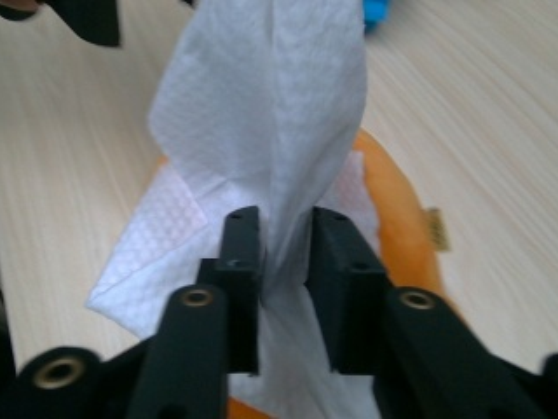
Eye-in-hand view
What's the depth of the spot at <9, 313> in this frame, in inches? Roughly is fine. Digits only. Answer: 8
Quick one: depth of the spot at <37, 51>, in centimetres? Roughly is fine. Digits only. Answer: 30
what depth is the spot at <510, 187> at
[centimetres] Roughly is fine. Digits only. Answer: 25
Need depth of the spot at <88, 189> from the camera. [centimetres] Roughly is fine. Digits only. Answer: 24
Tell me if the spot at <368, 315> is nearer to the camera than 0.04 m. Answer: No
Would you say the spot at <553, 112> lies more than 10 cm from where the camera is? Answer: Yes
